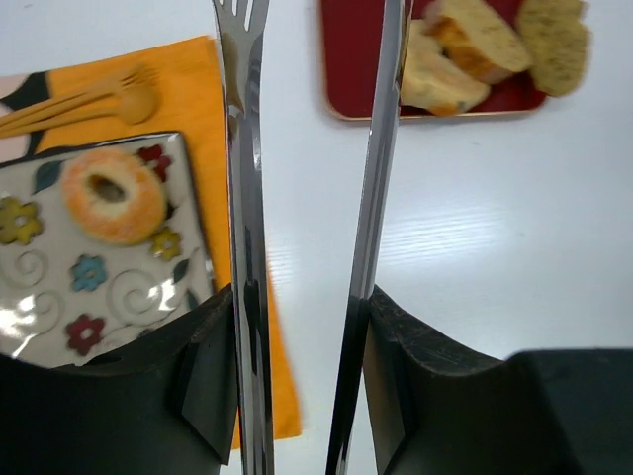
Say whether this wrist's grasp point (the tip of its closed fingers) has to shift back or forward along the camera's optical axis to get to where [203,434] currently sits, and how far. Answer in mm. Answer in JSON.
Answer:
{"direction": "back", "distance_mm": 59}

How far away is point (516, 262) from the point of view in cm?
39.8

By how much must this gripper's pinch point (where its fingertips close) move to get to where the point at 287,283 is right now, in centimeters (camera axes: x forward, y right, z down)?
(23.6, -2.6, 2.4)

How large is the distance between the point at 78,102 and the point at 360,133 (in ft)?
0.946

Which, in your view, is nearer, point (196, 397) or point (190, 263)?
point (196, 397)

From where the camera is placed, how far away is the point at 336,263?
15.36 inches

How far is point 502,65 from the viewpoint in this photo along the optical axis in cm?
35.9

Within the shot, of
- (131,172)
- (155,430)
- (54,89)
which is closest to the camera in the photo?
(155,430)

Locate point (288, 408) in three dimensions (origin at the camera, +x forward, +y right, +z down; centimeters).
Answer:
(37.0, -3.0, 15.8)

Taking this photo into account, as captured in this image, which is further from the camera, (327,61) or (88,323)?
(327,61)

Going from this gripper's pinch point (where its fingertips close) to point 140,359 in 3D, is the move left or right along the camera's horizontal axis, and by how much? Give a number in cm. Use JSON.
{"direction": "left", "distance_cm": 2.9}

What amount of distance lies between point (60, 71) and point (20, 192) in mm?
130

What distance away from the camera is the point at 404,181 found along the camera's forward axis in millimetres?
402

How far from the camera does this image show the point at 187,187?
1.231 ft

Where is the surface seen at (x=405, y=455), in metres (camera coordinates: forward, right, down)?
(0.075, 0.017, 0.041)

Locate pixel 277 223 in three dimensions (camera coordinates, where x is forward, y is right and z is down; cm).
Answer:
(39.2, -4.2, -2.0)

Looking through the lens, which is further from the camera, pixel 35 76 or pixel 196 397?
pixel 35 76

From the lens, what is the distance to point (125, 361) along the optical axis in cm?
7.2

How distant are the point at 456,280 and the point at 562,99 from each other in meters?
0.235

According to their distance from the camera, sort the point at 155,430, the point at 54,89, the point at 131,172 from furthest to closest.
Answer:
the point at 54,89
the point at 131,172
the point at 155,430

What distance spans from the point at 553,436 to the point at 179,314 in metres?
0.371

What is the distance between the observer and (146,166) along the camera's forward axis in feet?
1.244

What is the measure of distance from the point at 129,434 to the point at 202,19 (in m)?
0.453

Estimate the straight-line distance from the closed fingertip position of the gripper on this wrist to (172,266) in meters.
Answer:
0.260

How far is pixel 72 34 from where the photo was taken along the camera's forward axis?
0.402 metres

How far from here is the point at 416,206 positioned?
0.400 meters

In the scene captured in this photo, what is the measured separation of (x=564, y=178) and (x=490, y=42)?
16.4cm
